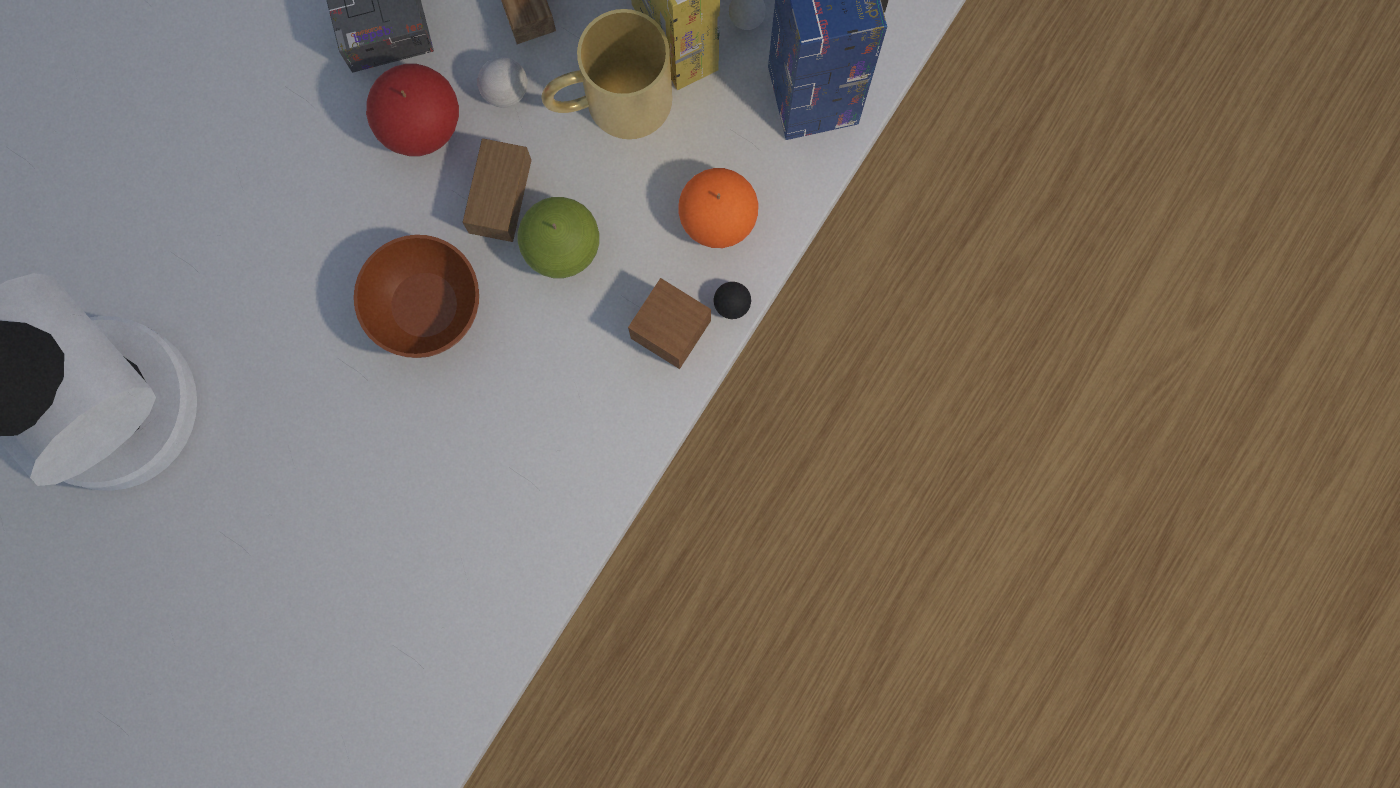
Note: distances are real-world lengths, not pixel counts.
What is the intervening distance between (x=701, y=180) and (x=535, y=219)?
14.1 centimetres

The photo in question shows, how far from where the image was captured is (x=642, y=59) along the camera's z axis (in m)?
1.373

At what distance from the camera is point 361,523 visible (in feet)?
4.333

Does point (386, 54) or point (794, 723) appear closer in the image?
point (386, 54)

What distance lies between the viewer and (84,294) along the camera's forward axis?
1352mm

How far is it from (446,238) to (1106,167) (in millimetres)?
1055

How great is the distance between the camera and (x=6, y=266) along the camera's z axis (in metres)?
1.356

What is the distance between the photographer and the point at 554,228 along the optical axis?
4.234 feet

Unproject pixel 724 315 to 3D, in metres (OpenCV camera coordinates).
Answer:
(0.021, -0.066, 1.326)

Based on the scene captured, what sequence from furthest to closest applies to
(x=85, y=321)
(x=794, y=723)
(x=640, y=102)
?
1. (x=794, y=723)
2. (x=640, y=102)
3. (x=85, y=321)

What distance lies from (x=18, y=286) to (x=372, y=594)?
36.8cm

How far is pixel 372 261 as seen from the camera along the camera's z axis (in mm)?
1318

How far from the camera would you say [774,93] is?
4.513 feet

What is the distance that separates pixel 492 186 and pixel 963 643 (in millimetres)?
963

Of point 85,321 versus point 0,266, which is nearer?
point 85,321

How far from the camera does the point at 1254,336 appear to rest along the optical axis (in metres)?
2.042

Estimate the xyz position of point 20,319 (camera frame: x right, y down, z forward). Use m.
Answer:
(-0.499, -0.055, 1.157)
